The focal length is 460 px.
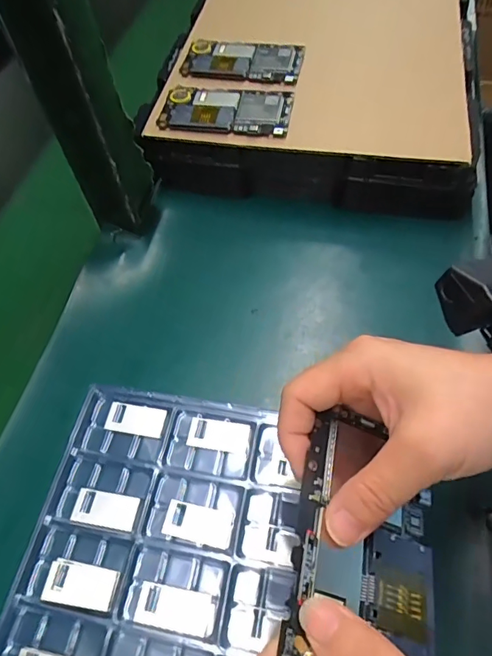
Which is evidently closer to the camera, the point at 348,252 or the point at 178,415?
the point at 178,415

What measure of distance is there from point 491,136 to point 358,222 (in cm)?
56.8

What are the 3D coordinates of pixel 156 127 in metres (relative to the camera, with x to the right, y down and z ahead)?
(-0.084, -0.190, 0.433)

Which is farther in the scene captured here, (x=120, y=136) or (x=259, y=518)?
(x=120, y=136)

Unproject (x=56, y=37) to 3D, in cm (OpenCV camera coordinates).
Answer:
(-11.6, -17.9, 28.1)

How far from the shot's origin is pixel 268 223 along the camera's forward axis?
0.449 meters

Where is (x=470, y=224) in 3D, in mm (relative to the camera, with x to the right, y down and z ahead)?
(215, -99, 438)

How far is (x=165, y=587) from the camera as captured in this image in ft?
0.939

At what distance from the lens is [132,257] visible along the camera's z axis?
0.425 meters

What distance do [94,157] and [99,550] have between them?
0.937 ft

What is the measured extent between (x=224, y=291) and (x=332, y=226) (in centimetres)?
12.9

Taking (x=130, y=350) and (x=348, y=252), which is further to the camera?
(x=348, y=252)

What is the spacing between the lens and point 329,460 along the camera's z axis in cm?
21.4

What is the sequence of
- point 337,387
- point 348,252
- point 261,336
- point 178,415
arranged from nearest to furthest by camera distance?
point 337,387 < point 178,415 < point 261,336 < point 348,252

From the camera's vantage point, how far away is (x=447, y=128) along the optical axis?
0.795m

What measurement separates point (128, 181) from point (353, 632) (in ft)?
1.139

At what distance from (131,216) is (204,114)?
12.1 centimetres

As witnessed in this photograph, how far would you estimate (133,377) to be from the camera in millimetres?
377

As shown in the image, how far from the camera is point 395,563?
20.0 centimetres

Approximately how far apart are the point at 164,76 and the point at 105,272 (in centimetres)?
23.2

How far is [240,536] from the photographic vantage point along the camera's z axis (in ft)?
0.975

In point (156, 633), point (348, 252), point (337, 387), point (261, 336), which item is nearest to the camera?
point (337, 387)

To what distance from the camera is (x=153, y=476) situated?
0.318 metres
